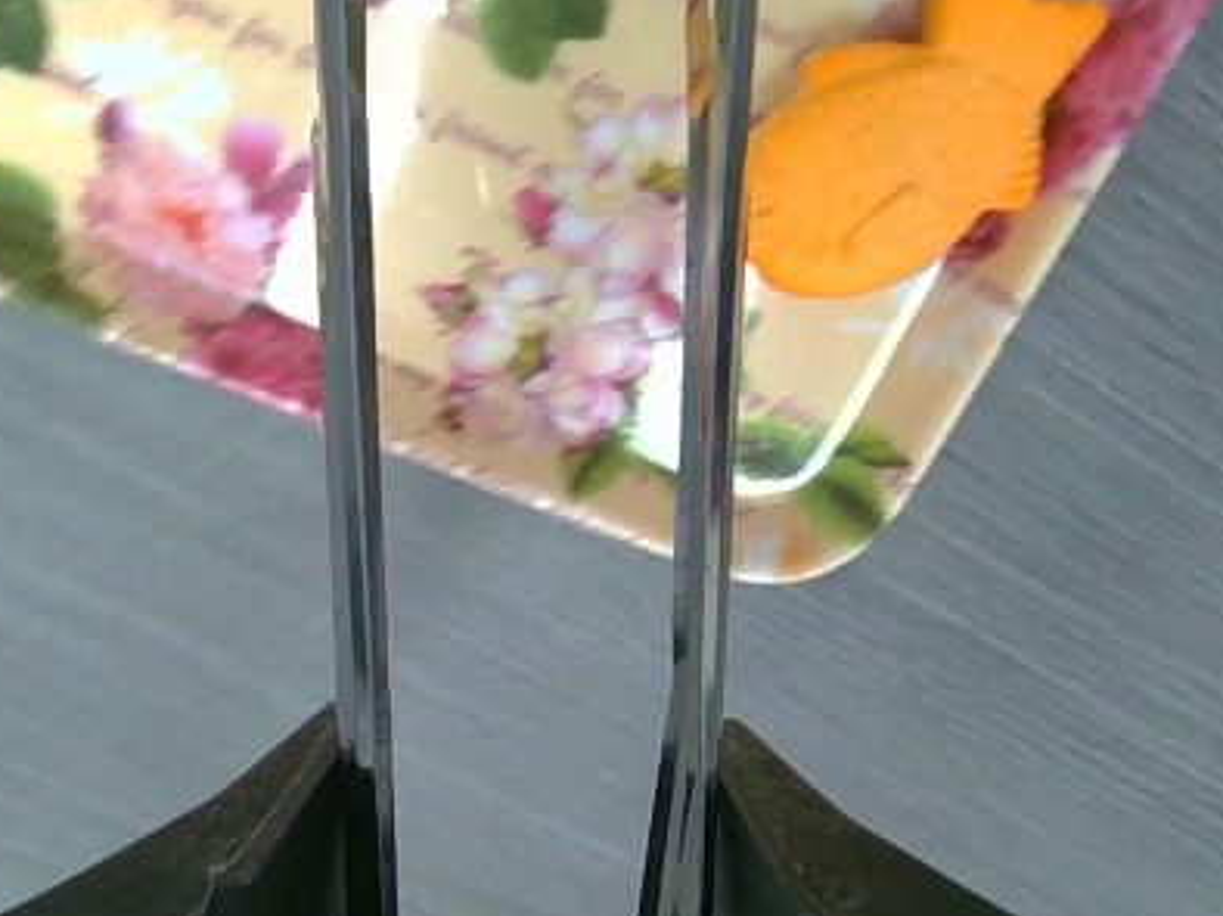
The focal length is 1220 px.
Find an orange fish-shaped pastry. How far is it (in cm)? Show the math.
Position in the image: (904, 141)
Edges: (761, 273), (1063, 0)
Span in the image = √((1063 − 761)² + (273 − 0)²) = 407 px
True span ≈ 5.9 cm
Distance from the camera = focal length × true span / span in the image = 1220 × 5.9 / 407 = 17.7 cm
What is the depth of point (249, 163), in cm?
19.8
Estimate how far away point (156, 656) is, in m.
0.247
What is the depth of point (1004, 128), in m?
0.183
